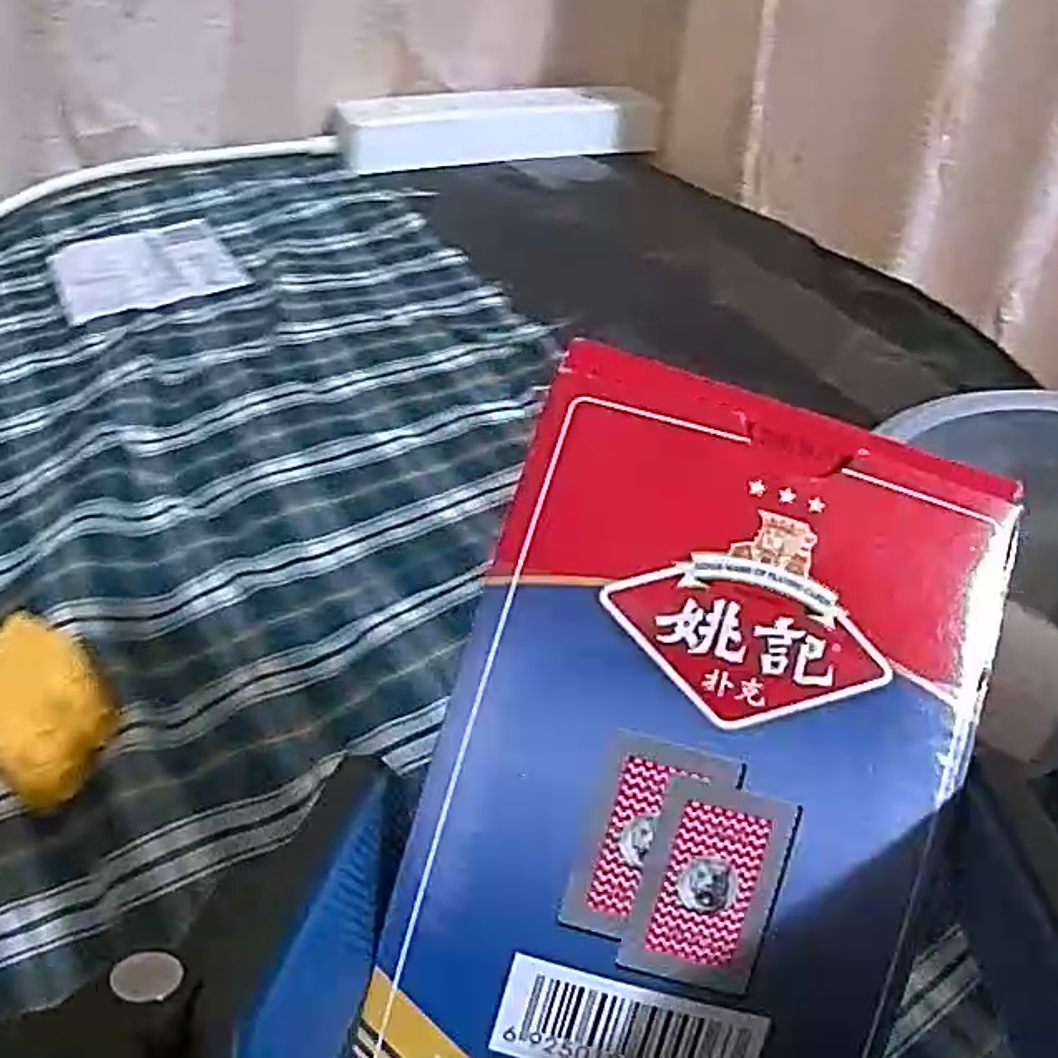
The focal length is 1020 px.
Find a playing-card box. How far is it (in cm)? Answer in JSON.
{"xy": [734, 630], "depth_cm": 10.8}
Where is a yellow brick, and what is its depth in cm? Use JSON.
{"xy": [34, 713], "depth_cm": 18.2}
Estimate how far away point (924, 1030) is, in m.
0.189
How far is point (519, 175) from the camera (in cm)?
51.0
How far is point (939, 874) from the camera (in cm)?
10.5
